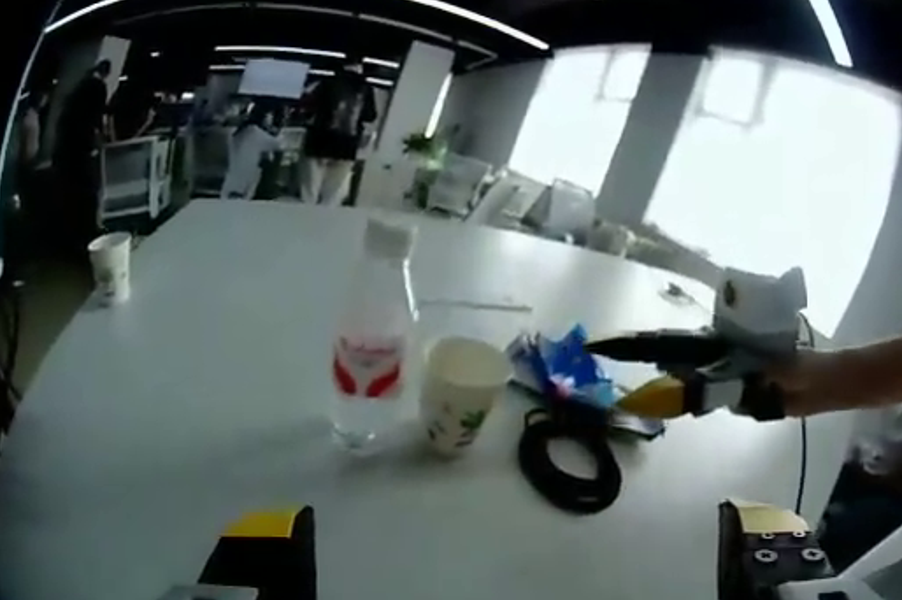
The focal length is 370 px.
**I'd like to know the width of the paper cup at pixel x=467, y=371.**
about 0.055 meters

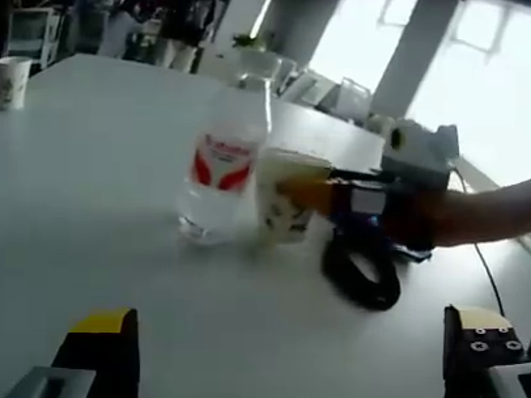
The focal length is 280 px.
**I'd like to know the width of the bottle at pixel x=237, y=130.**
about 0.049 meters

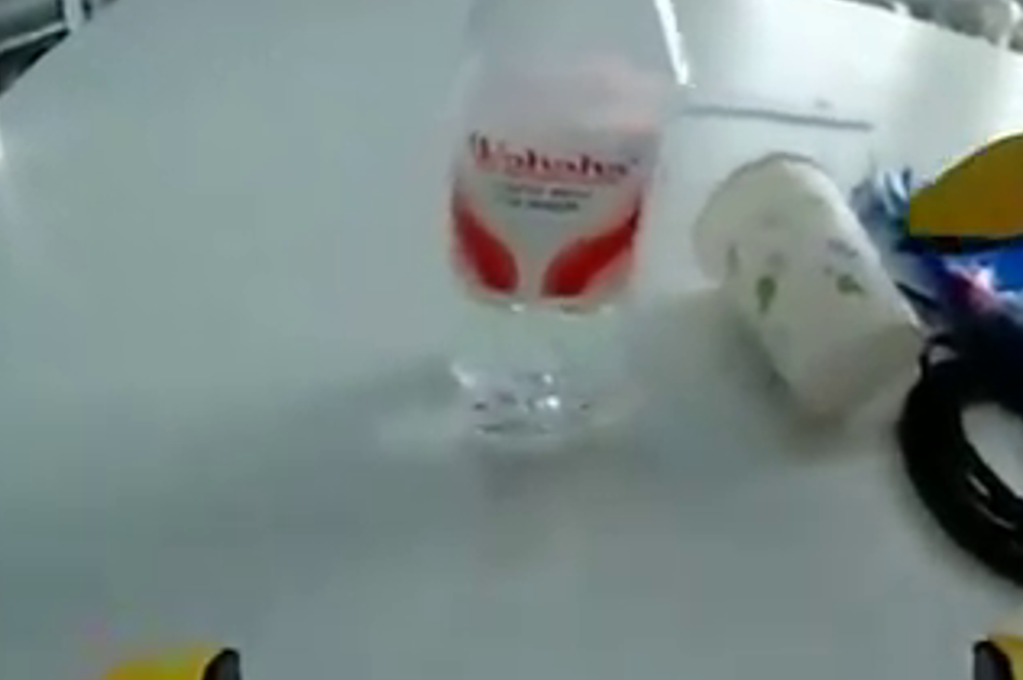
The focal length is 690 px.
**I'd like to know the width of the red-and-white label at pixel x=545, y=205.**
about 0.045 meters

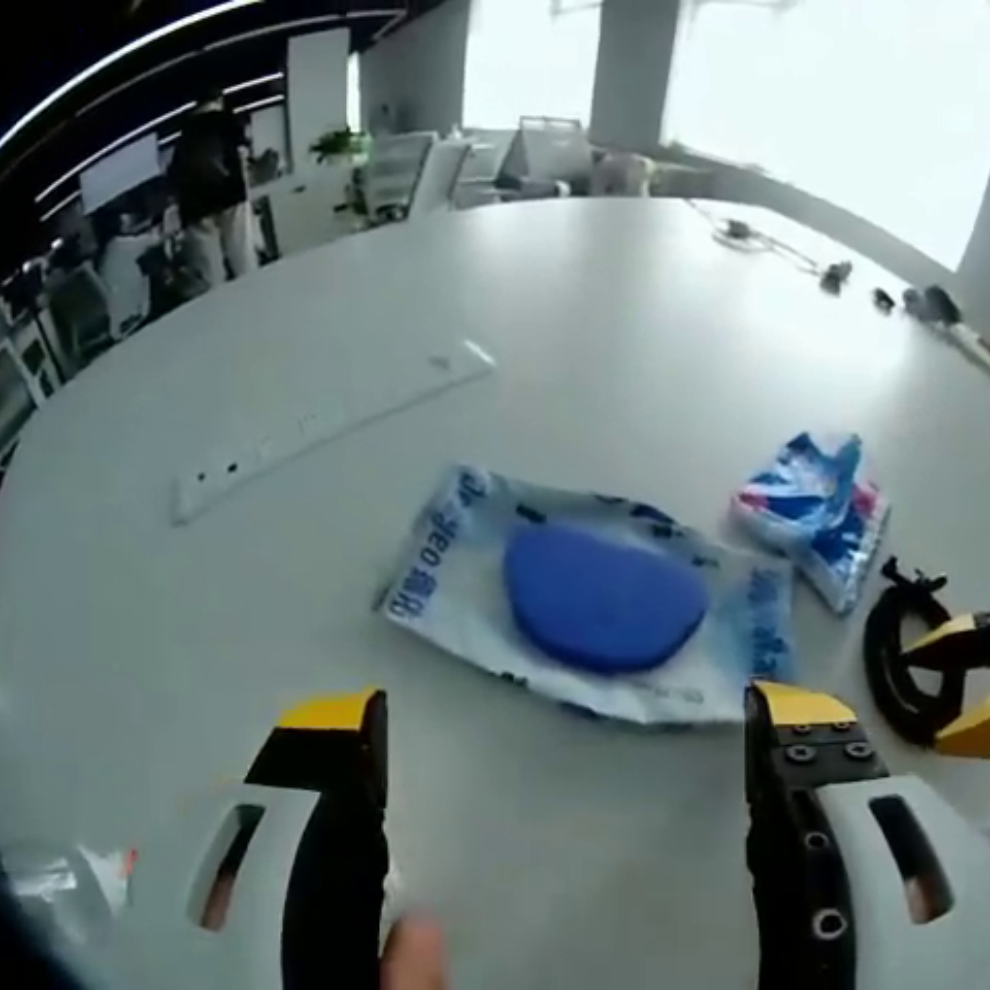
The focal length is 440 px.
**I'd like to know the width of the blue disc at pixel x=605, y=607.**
about 0.101 meters

